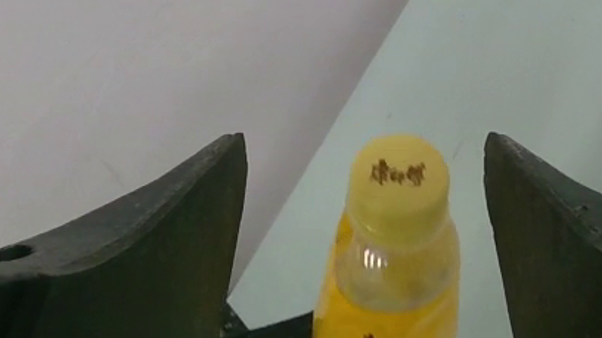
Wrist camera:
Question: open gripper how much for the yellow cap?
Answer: The span of the yellow cap from edge to edge is 2.9 centimeters.

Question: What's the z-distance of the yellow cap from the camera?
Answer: The z-distance from the camera to the yellow cap is 16.6 centimeters.

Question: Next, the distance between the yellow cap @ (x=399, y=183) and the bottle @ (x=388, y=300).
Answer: Measured in 3D, the distance from the yellow cap @ (x=399, y=183) to the bottle @ (x=388, y=300) is 4.9 centimeters.

